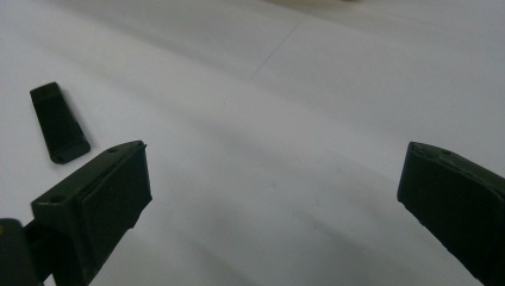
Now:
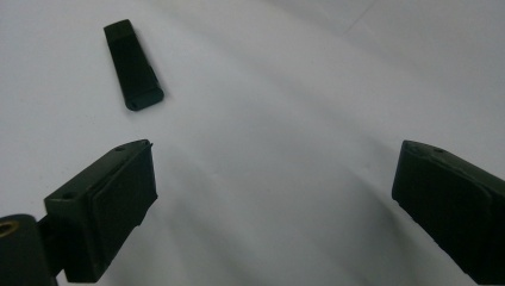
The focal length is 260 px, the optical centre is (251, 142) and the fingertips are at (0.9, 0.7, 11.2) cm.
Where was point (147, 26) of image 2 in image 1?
[74, 86]
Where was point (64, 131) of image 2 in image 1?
out of view
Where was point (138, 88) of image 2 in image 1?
[64, 143]
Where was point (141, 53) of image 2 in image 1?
[67, 111]
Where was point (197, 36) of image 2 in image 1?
[122, 91]
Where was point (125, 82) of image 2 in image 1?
[50, 138]
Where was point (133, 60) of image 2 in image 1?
[59, 117]
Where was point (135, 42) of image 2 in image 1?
[61, 101]
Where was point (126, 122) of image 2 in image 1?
[53, 175]
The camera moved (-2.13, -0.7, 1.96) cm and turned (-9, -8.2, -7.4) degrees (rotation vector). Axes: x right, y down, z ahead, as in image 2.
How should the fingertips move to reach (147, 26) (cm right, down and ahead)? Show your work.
In image 1: (74, 86)
Lens distortion: small
Without the rotation = (74, 86) rotated by (9, 8.2, 7.4) degrees = (127, 28)
Parallax in x = 127 - 147 = -20 px
Pixels from centre = 127 - 251 = -124 px
Depth = (focal length * move right - pixels from centre * move ahead) / parallax = (260 * (-2.13) - (-124) * 1.96) / (-20) = (-553.8 - (-243.04)) / (-20) = -310.76 / (-20) = 15.5 cm
Right of the camera: about -6.4 cm
Down from the camera: about -7.0 cm
Offset = (right, down, depth) - fingertips = (-6.4, -7.0, 15.5) - (0.9, 0.7, 11.2) = (-7.3, -7.7, 4.3) cm
Would the fingertips close on that exact spot? no
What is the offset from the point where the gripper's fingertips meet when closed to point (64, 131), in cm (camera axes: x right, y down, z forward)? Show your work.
In image 1: out of view, so can't triangulate
Estimated depth: about 12.5 cm
Right of the camera = (x - centre x) * depth / focal length = (64 - 251) * 12.5 / 260 = -9.0 cm
Down from the camera = (y - centre y) * depth / focal length = (131 - 142) * 12.5 / 260 = -0.5 cm
Offset = (right, down, depth) - fingertips = (-9.0, -0.5, 12.5) - (0.9, 0.7, 11.2) = (-9.9, -1.2, 1.3) cm
Would the fingertips close on that exact spot? no
